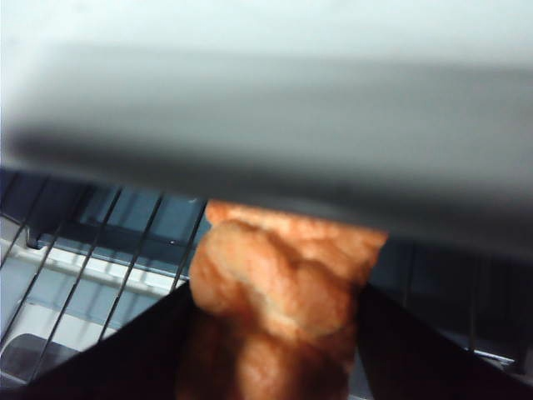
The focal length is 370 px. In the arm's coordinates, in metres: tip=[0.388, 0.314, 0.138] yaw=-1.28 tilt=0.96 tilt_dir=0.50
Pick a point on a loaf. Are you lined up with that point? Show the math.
Loaf: at (279, 292)
Where the gripper would land if lowered vertically: (276, 288)
Gap right in the image ~ 0.008 m
Gap up in the image ~ -0.012 m
Image right, in the arm's axes = (cos(yaw), sin(yaw)) = (cos(-1.28), sin(-1.28)) = (0.287, -0.958)
Image up, in the arm's axes = (-sin(yaw), cos(yaw)) = (0.958, 0.287)
Move = gap right * image right + gap up * image up = 0.008 * (0.287, -0.958) + (-0.012) * (0.958, 0.287) = (-0.009, -0.011) m
New position = tip + move = (0.388, 0.314) + (-0.009, -0.011) = (0.379, 0.303) m
Distance to move = sqrt((-0.009)**2 + (-0.011)**2) = 0.014 m
Lined up (within 0.02 m)? 0.014 < 0.02, so yes
